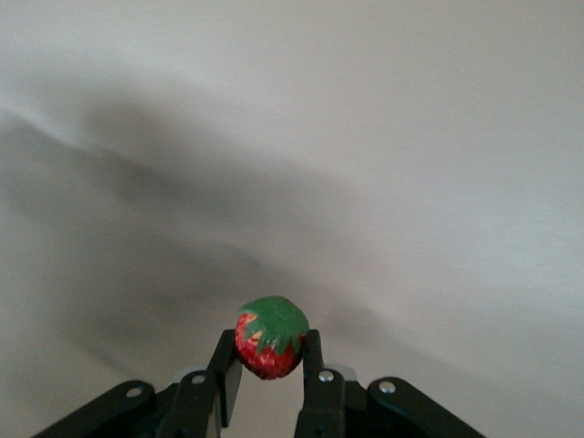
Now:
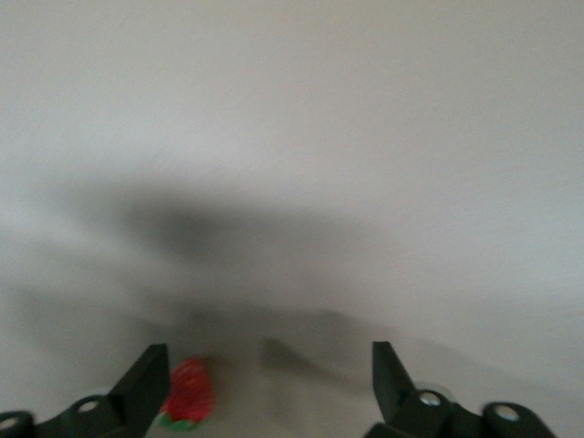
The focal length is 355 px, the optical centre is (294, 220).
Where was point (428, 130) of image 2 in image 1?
[356, 98]
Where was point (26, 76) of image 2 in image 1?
out of view
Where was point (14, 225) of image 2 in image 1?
out of view
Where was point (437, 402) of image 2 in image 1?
on the gripper
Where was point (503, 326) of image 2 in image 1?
[384, 268]
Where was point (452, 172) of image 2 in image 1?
[368, 137]
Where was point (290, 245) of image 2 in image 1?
[227, 180]
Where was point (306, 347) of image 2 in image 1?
[228, 266]
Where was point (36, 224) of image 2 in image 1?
[3, 129]
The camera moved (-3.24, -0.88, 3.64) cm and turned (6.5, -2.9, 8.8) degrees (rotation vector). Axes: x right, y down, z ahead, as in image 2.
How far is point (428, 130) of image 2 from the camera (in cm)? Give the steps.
Match in image 1: (356, 98)
Lens distortion: small
With the camera's turn undone = (356, 98) rotated by (-6.5, 2.9, -8.8) degrees = (356, 131)
Disparity in x = 356 - 428 = -72 px
Pixels from centre = 356 - 294 = 62 px
Depth = (focal length * move right - pixels from centre * move ahead) / disparity = (355 * (-3.24) - 62 * 3.64) / (-72) = (-1150.2 - 225.68) / (-72) = -1375.88 / (-72) = 19.1 cm
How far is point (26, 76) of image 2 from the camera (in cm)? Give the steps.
Match in image 1: out of view, so can't triangulate
Estimated depth ~ 26.8 cm
